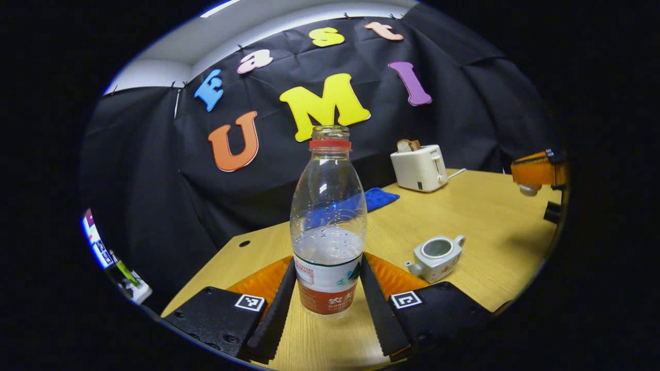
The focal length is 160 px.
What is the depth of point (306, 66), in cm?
59.0
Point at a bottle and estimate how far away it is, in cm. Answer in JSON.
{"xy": [328, 204], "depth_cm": 10.0}
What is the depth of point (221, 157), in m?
0.67
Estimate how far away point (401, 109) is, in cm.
61.9
